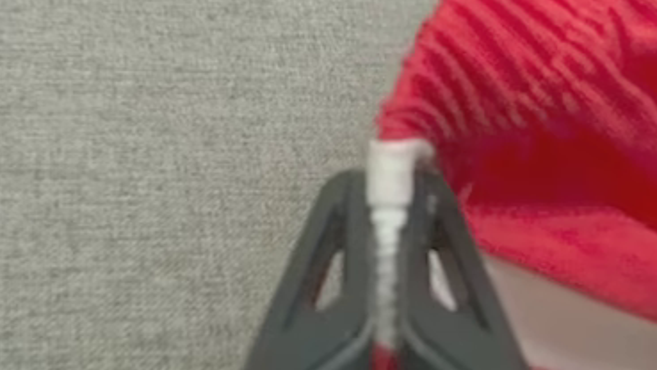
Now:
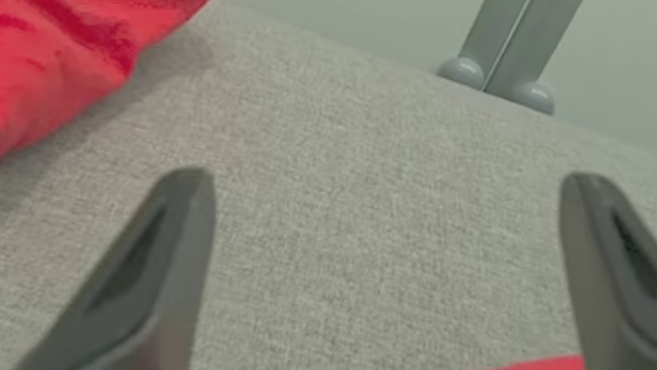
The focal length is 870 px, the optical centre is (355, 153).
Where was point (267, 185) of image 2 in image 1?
out of view
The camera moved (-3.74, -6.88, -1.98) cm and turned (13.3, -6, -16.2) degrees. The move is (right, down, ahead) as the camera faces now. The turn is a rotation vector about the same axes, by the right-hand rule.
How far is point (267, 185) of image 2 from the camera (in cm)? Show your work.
Same point in image 1: out of view, so can't triangulate
Estimated depth ~ 28.9 cm
